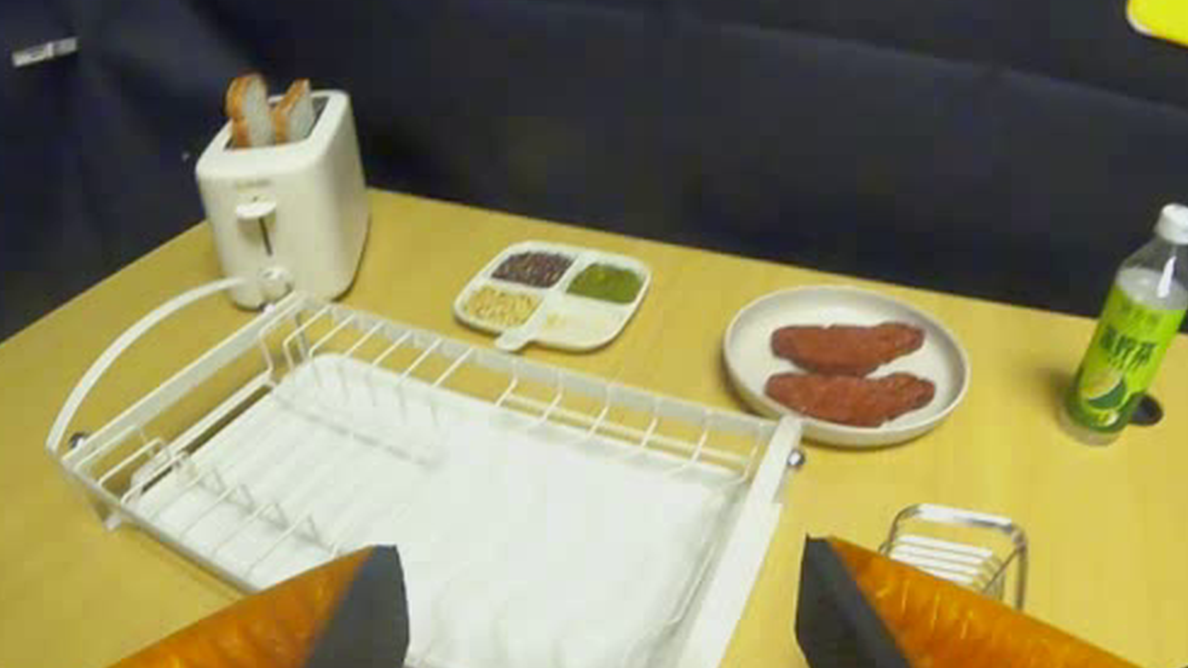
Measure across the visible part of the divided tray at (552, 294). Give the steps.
Real span ~ 16.3 cm
Opposite edges: (458, 292), (642, 299)
Span in the image = sqrt((642 - 458)**2 + (299 - 292)**2) = 184 px
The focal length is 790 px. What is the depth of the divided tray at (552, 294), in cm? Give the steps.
Distance from the camera = focal length * real span / span in the image = 790 * 16.3 / 184 = 70.0 cm
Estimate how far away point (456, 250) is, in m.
0.795
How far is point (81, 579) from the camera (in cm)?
37.7
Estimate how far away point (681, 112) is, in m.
0.814
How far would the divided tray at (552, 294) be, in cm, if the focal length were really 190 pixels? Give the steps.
Distance from the camera = focal length * real span / span in the image = 190 * 16.3 / 184 = 16.8 cm
